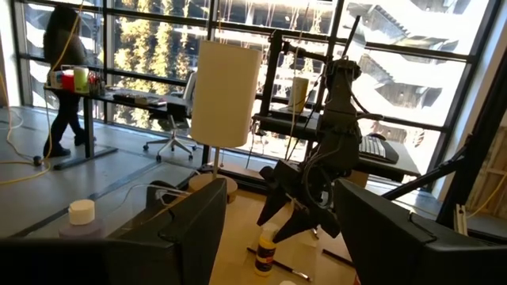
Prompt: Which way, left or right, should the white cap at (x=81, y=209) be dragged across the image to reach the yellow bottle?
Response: Right

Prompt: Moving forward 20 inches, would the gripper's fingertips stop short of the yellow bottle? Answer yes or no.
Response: No

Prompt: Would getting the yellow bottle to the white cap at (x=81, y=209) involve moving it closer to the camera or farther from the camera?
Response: Closer

